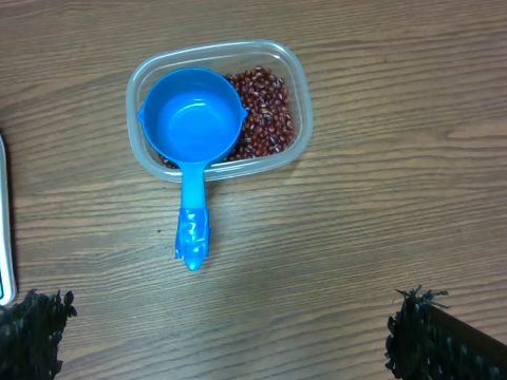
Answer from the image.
Prompt: Is the blue scoop at [191, 115] on the left or right of the gripper as seen in the photo?
Response: Left.

Prompt: Gripper pointing at the bowl at [231, 57] with under 0.02 meters of offset from its axis?
Response: Nope.

Prompt: What's the remaining forward stroke to the blue scoop at [191, 115]?
Response: Roughly 0.263 meters.

